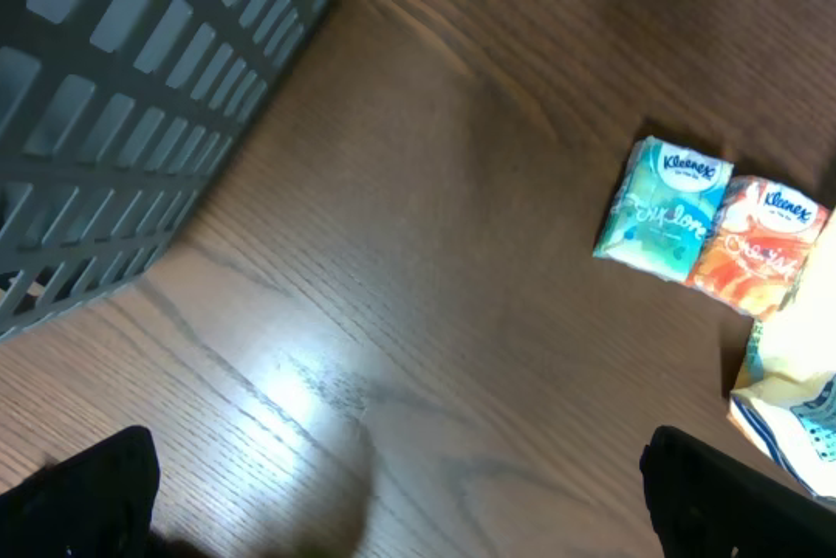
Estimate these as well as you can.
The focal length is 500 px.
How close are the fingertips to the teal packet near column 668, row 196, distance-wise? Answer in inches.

About 10.3 in

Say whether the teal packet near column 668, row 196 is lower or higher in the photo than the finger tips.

Higher

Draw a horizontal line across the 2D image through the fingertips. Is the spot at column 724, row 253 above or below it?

Above

